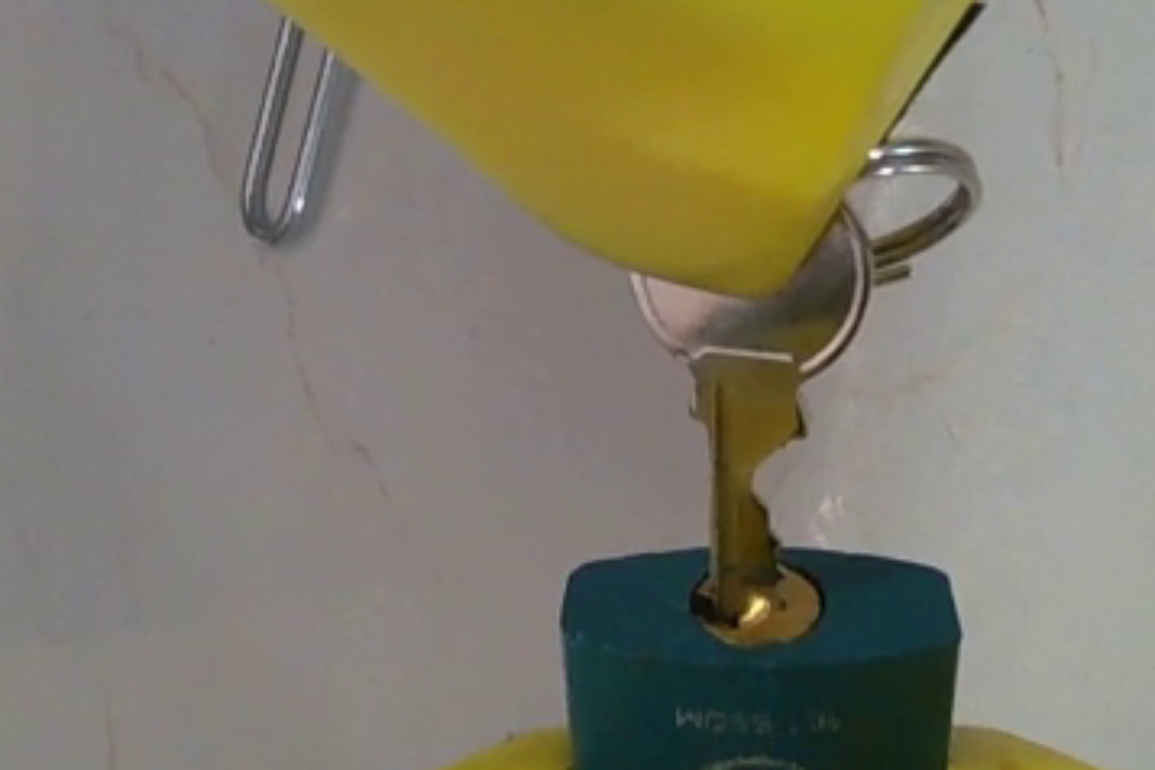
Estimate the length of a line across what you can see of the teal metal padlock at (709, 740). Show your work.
Physical span ≈ 2.3 cm
Edge pixels: (574, 740), (946, 740)
Span in the image = 946 − 574 = 372 px
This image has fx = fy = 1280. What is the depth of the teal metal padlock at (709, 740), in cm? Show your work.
Depth = focal length × physical span ÷ span in the image = 1280 × 2.3 ÷ 372 = 7.9 cm
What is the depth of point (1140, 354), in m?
0.170
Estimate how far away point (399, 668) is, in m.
0.244
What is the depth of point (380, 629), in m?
0.248
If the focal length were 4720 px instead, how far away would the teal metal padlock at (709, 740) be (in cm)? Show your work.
Depth = focal length × physical span ÷ span in the image = 4720 × 2.3 ÷ 372 = 29.2 cm
